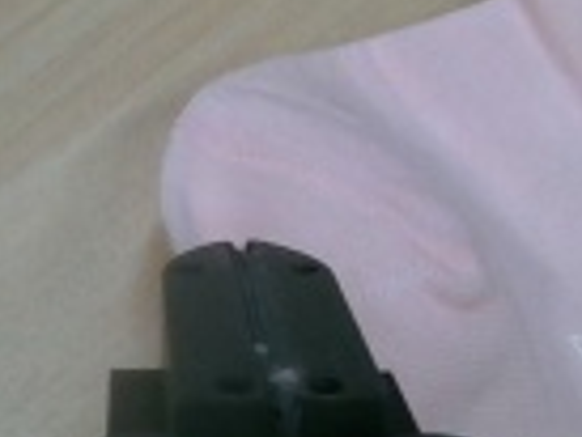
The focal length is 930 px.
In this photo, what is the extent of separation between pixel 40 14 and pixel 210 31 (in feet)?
0.095

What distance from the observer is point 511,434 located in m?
0.126

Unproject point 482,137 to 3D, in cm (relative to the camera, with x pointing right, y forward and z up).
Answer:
(3.1, 16.2, 1.3)

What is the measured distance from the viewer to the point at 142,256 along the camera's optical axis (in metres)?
0.137

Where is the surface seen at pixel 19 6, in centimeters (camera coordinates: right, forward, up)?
(-4.6, 15.2, 3.6)

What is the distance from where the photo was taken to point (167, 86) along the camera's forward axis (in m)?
0.152

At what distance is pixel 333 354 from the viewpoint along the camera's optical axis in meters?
0.087

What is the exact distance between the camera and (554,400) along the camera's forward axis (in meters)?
0.140

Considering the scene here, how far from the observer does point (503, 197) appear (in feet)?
0.511

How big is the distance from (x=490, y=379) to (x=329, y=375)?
5.1cm

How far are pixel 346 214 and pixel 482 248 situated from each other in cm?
2.5

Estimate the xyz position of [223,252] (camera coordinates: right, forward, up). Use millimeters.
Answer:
(-8, 106, -4)

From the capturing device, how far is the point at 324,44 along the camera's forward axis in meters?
0.165

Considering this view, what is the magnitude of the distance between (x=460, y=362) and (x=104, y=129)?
6.5 cm

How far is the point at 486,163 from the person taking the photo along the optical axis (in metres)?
0.159

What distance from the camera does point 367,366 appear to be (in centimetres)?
8.6

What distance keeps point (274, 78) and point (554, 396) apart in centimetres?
6.4

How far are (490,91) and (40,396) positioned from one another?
9.5 centimetres
